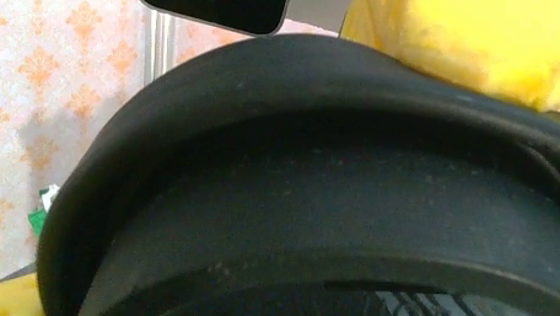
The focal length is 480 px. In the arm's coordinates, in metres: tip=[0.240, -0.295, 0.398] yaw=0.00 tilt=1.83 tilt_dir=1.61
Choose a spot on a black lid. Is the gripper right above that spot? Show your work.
Black lid: pixel (354, 233)
Going straight down, the gripper lands at: (353, 277)
Error right in the picture ≈ -0.004 m
Error up in the picture ≈ -0.048 m (as if seen from straight overhead; perspective puts the point's pixel above the landing spot)
Picture right, in the arm's axes = (cos(yaw), sin(yaw)) = (cos(0.00), sin(0.00)) = (1.000, 0.000)
Picture up, in the arm's axes = (-sin(yaw), cos(yaw)) = (0.000, 1.000)
Move = error right × picture right + error up × picture up = -0.004 × (1.000, 0.000) + (-0.048) × (0.000, 1.000) = (-0.004, -0.048) m
New position = tip + move = (0.240, -0.295) + (-0.004, -0.048) = (0.236, -0.343) m
Distance to move = √((-0.004)² + (-0.048)²) = 0.048 m
Lined up (within 0.02 m)? 0.048 ≥ 0.02, so no
